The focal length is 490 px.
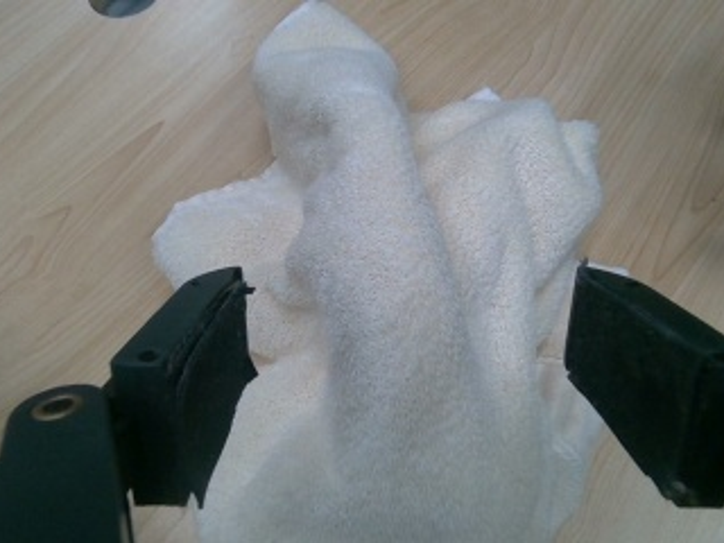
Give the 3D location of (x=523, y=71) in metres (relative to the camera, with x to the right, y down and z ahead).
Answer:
(0.100, -0.124, 0.303)

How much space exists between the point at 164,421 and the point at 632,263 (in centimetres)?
25.4

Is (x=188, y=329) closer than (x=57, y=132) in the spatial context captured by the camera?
Yes

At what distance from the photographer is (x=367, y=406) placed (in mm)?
179

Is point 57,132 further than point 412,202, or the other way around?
point 57,132

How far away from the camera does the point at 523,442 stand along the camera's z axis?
190mm

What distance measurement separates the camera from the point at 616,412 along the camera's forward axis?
0.087m

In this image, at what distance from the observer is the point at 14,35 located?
12.41 inches

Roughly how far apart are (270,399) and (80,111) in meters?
0.214

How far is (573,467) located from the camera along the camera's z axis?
0.712 ft

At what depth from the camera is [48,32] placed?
31.6 cm

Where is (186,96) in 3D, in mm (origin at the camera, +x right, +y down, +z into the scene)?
(-107, -107, 296)

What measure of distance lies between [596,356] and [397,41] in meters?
0.274

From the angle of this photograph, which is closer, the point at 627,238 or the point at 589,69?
the point at 627,238

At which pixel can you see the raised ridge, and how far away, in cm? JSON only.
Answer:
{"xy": [408, 340], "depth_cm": 17.8}

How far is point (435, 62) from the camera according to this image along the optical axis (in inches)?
12.05

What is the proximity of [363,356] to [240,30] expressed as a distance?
244 millimetres

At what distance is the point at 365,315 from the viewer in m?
0.181
